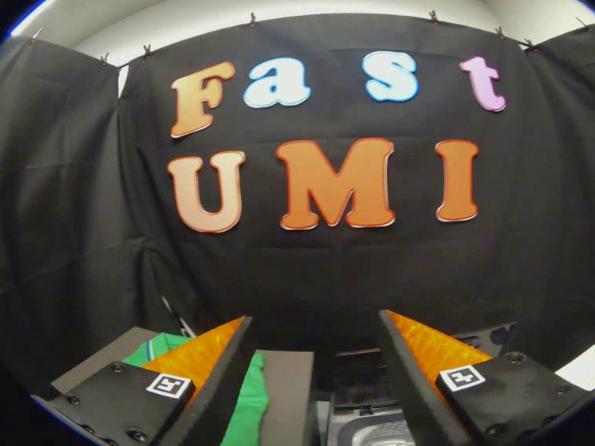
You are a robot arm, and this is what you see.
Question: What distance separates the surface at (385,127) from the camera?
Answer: about 29.6 inches

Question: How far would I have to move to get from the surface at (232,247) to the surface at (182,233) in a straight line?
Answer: about 8.7 inches

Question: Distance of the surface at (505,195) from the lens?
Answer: about 28.7 inches

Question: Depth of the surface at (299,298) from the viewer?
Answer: about 35.2 inches

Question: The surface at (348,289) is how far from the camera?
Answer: about 33.9 inches

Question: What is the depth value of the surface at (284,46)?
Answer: about 29.0 inches

